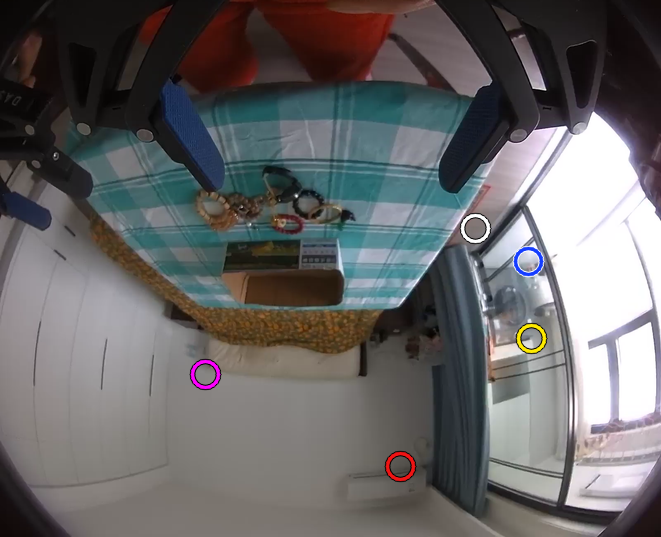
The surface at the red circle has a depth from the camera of 6.8 ft.
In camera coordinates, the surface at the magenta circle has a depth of 8.2 ft.
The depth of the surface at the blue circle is 7.6 ft.
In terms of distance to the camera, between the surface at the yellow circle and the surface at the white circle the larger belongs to the surface at the yellow circle.
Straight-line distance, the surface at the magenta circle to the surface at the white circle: 10.3 ft.
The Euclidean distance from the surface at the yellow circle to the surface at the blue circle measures 2.9 ft.
